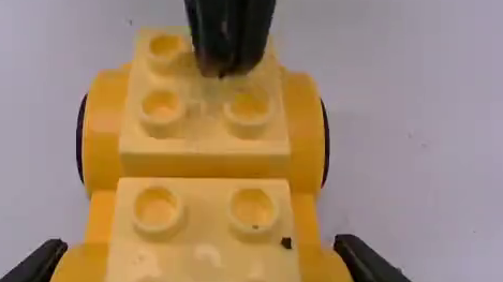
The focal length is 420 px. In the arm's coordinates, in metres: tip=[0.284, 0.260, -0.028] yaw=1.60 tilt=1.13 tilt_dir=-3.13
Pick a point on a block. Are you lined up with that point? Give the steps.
Block: pixel (204, 275)
Going straight down, the gripper lands at: (204, 262)
Error right in the picture ≈ -0.001 m
Error up in the picture ≈ -0.011 m
Picture right, in the arm's axes = (cos(yaw), sin(yaw)) = (cos(1.60), sin(1.60)) = (-0.029, 1.000)
Picture up, in the arm's axes = (-sin(yaw), cos(yaw)) = (-1.000, -0.029)
Move = error right * picture right + error up * picture up = -0.001 * (-0.029, 1.000) + (-0.011) * (-1.000, -0.029) = (0.011, -0.001) m
Target = tip + move = (0.284, 0.260) + (0.011, -0.001) = (0.295, 0.259) m
Distance to move = sqrt(0.011^2 + (-0.001)^2) = 0.011 m
Lined up (within 0.02 m)? 0.011 < 0.02, so yes
